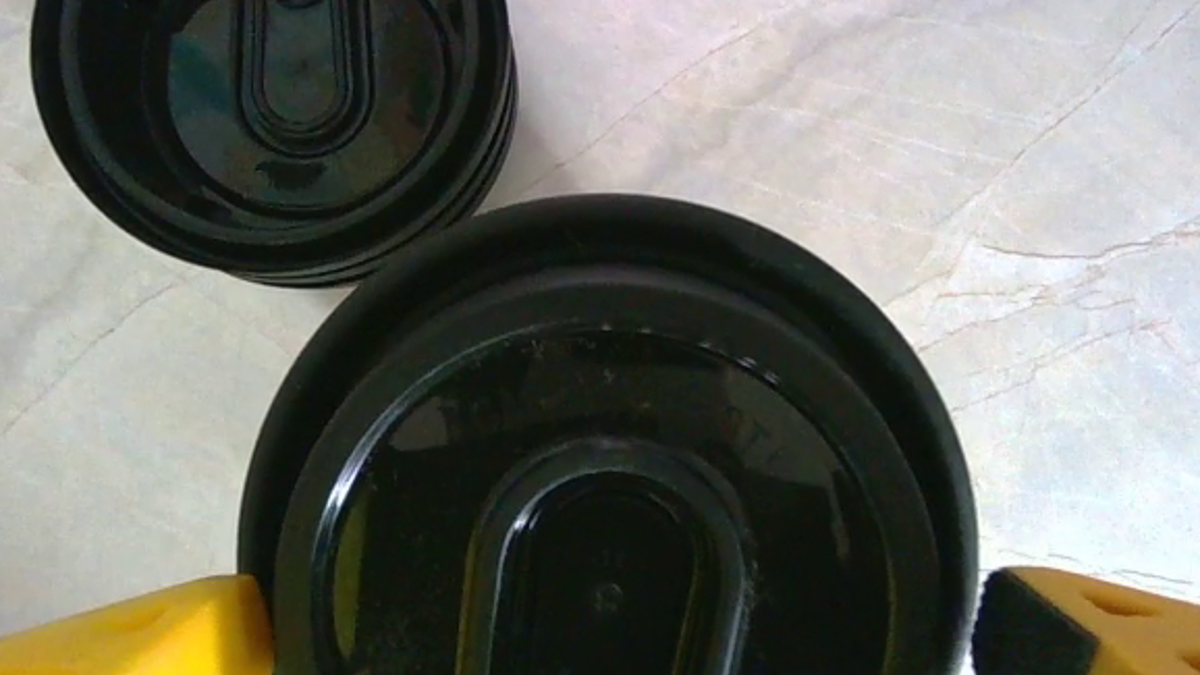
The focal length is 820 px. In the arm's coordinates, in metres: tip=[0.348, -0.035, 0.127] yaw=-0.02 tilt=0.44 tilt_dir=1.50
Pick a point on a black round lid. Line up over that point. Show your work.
Black round lid: pixel (611, 526)
Where the gripper would land: (624, 618)
Error right in the image ≈ -0.001 m
Error up in the image ≈ 0.011 m
Image right, in the arm's axes = (cos(yaw), sin(yaw)) = (cos(-0.02), sin(-0.02)) = (1.000, -0.020)
Image up, in the arm's axes = (-sin(yaw), cos(yaw)) = (0.020, 1.000)
Move = error right × image right + error up × image up = -0.001 × (1.000, -0.020) + 0.011 × (0.020, 1.000) = (-0.001, 0.011) m
Target = tip + move = (0.348, -0.035) + (-0.001, 0.011) = (0.347, -0.024) m
Distance to move = √((-0.001)² + 0.011²) = 0.011 m
Lined up before the move (within 0.02 m)? 0.011 < 0.02, so yes
